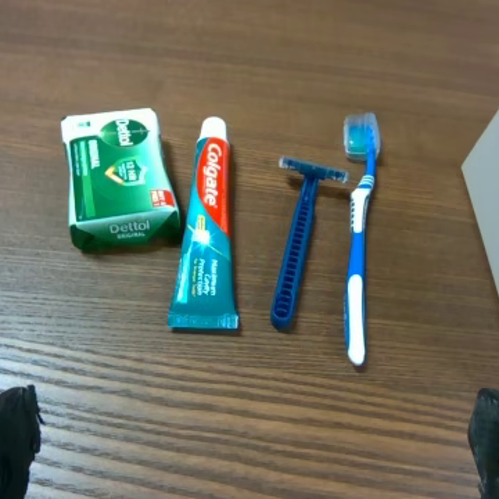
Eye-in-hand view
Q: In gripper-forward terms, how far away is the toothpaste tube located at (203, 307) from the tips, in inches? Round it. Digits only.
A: 5
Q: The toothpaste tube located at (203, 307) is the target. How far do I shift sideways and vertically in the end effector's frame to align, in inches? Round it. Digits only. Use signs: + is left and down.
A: (1, 2)
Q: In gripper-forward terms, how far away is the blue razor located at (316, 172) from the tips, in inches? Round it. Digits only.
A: 8
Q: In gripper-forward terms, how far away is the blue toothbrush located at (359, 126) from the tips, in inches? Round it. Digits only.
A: 10
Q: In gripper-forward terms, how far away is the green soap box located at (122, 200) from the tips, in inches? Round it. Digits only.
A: 6
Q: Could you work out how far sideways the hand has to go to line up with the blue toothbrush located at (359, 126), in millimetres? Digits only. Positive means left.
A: -73
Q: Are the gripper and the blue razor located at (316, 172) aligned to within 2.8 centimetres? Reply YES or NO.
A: NO.
